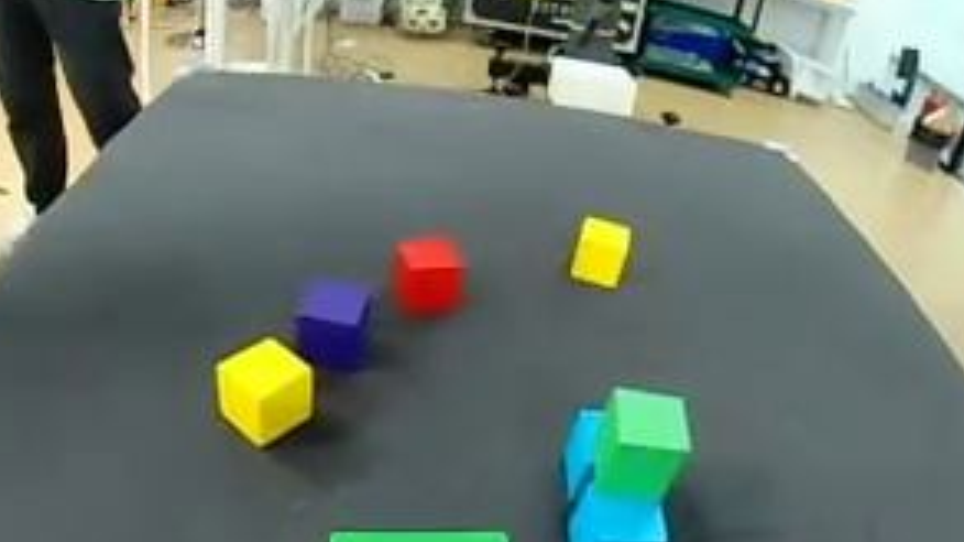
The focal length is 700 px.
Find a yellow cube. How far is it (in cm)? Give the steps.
Position in the image: (265, 381)
Endpoints: (245, 348), (286, 431)
Size in the image = √((286 - 245)² + (431 - 348)²) = 93 px
True size ≈ 4.0 cm
Depth = focal length × true size / size in the image = 700 × 4.0 / 93 = 30.1 cm
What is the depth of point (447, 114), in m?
0.646
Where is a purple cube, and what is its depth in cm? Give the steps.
Position in the image: (331, 312)
Endpoints: (335, 282), (335, 368)
Size in the image = 368 - 282 = 86 px
True size ≈ 4.2 cm
Depth = focal length × true size / size in the image = 700 × 4.2 / 86 = 34.2 cm
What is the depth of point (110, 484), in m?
0.267
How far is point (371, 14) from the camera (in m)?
3.704
